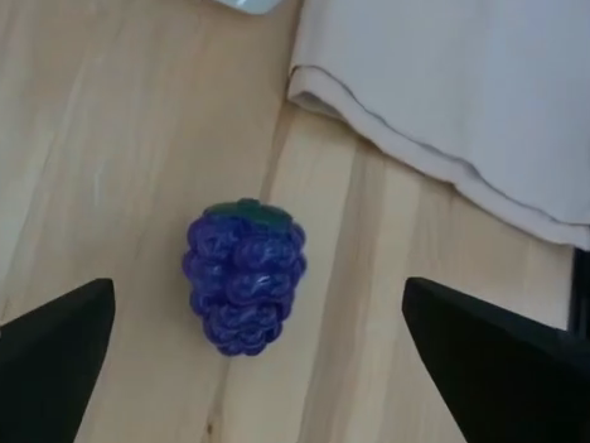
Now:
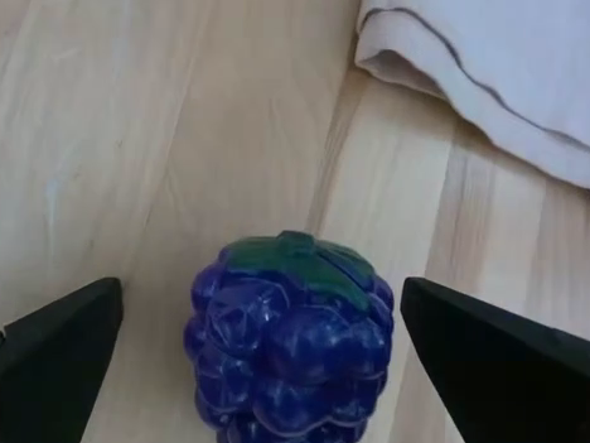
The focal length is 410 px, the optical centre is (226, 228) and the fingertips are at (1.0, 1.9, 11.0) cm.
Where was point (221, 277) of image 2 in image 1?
[205, 222]
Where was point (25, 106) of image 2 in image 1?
[79, 126]
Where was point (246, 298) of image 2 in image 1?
[220, 230]
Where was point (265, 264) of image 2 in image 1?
[230, 213]
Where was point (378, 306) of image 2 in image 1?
[293, 235]
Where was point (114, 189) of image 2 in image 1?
[134, 178]
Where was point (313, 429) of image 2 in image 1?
[259, 307]
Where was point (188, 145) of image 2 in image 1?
[180, 150]
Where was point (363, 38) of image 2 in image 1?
[292, 83]
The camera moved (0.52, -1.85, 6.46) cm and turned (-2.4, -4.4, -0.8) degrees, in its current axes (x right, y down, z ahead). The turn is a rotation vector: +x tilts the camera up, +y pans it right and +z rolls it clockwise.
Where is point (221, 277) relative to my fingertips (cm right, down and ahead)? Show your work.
Match in image 1: (205, 222)
Lens distortion: small
Without the rotation = (205, 222) rotated by (2.4, 4.4, 0.8) degrees = (237, 205)
Disparity in y = 205 - 277 = -72 px
Pixels from centre = 205 - 228 = -23 px
Depth = (focal length · move down - pixels from centre · move ahead) / disparity = (410 · (-1.85) - (-23) · 6.46) / (-72) = (-758.5 - (-148.58)) / (-72) = -609.92 / (-72) = 8.5 cm
Right of the camera = (x - centre x) · depth / focal length = (221 - 226) · 8.5 / 410 = -0.1 cm
Down from the camera = (y - centre y) · depth / focal length = (277 - 228) · 8.5 / 410 = 1.0 cm
From the fingertips = (right, down, depth) - fingertips = (-0.1, 1.0, 8.5) - (1.0, 1.9, 11.0) = (-1.1, -0.9, -2.5) cm
Between the fingers? maybe
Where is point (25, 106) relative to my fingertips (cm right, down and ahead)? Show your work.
Match in image 1: (79, 126)
Lens distortion: small
Without the rotation = (79, 126) rotated by (2.4, 4.4, 0.8) degrees = (114, 108)
Disparity in x = 114 - 25 = 89 px
Pixels from centre = 114 - 226 = -112 px
Depth = (focal length · move right - pixels from centre · move ahead) / disparity = (410 · 0.52 - (-112) · 6.46) / 89 = (213.2 - (-723.52)) / 89 = 936.72 / 89 = 10.5 cm
Right of the camera = (x - centre x) · depth / focal length = (25 - 226) · 10.5 / 410 = -5.1 cm
Down from the camera = (y - centre y) · depth / focal length = (106 - 228) · 10.5 / 410 = -3.1 cm
From the fingertips = (right, down, depth) - fingertips = (-5.1, -3.1, 10.5) - (1.0, 1.9, 11.0) = (-6.1, -5.0, -0.5) cm
Between the fingers? no
